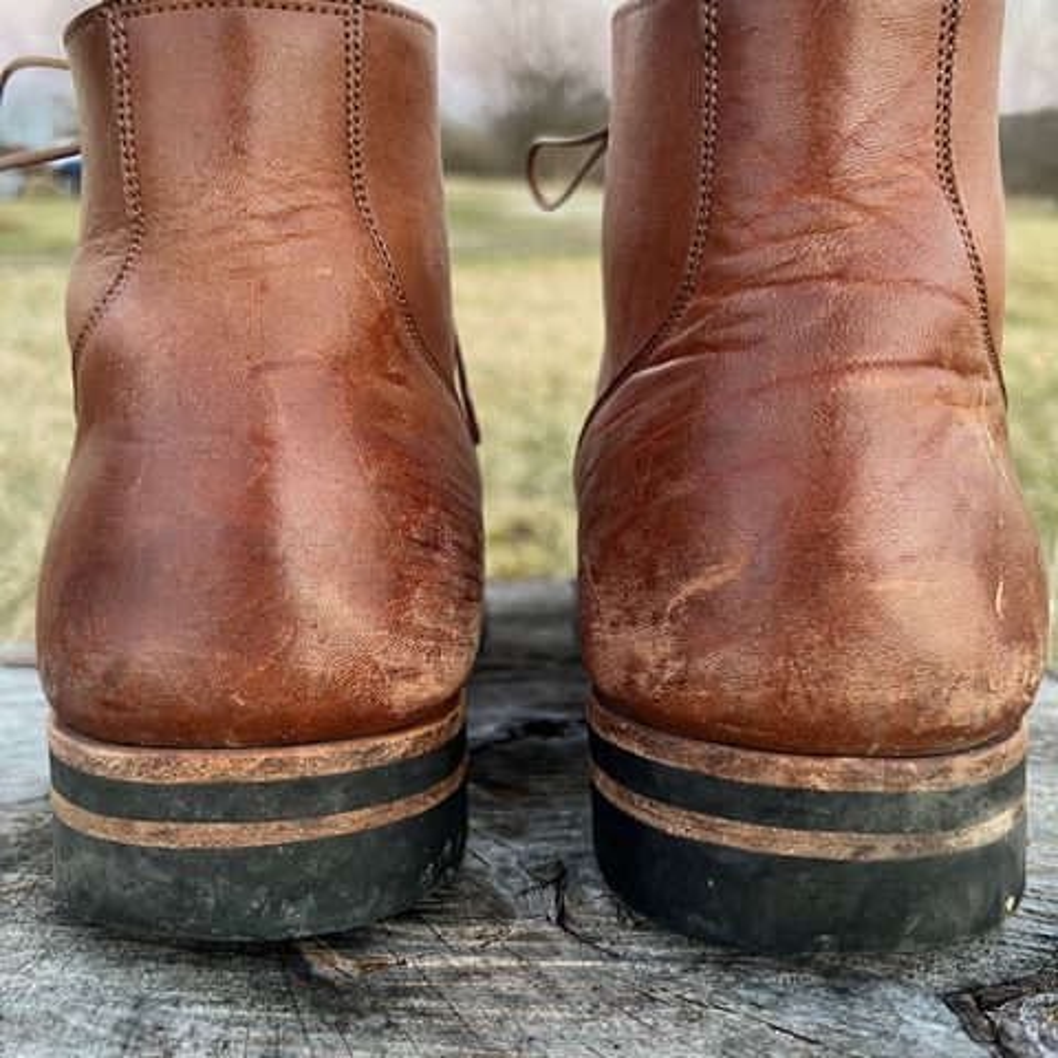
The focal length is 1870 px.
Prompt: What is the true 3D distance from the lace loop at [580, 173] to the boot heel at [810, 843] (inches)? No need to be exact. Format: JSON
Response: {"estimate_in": 7}

